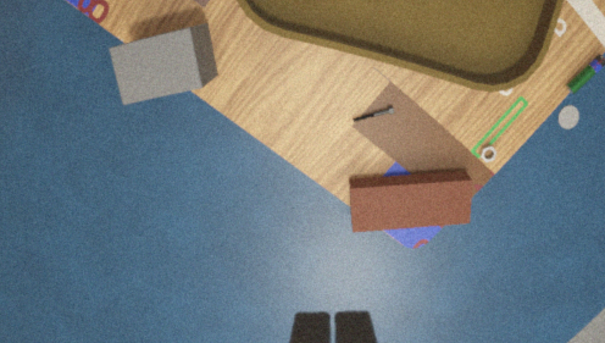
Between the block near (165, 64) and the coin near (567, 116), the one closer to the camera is the block.
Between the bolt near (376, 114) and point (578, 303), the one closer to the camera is the bolt near (376, 114).
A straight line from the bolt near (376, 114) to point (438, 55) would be 3 in long.
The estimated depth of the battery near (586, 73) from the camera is 13 in.
